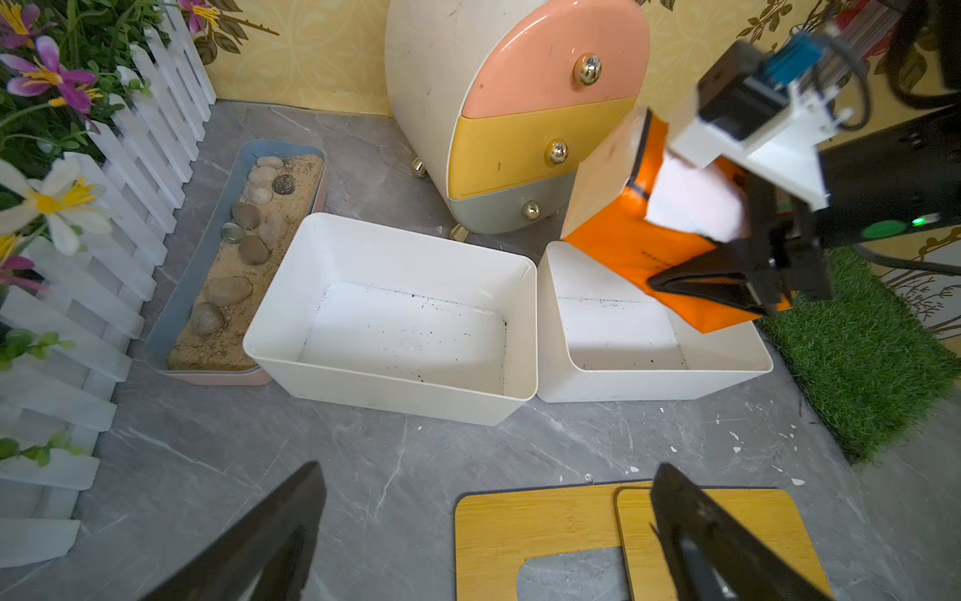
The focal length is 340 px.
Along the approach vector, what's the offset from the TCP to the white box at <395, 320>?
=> 24.8 centimeters
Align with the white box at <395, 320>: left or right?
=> Left
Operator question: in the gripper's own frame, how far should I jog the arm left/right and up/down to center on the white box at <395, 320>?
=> Left: 9.4 centimeters, down: 10.2 centimeters
